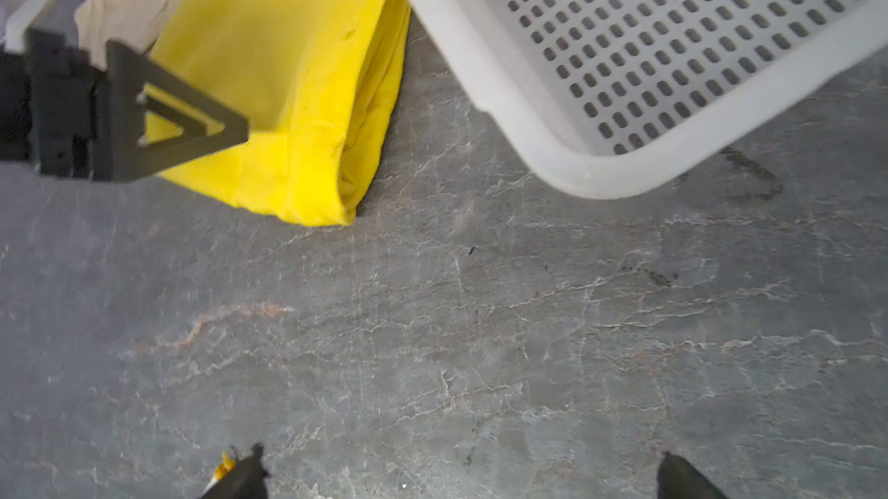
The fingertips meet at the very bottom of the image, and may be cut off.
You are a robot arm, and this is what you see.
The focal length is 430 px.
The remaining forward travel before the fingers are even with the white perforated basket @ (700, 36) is 208 mm.
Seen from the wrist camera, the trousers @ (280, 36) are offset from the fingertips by 130 mm left.
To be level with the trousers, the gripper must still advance 280 mm.
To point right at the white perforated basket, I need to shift 140 mm right and 79 mm up.
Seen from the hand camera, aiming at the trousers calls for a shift up.
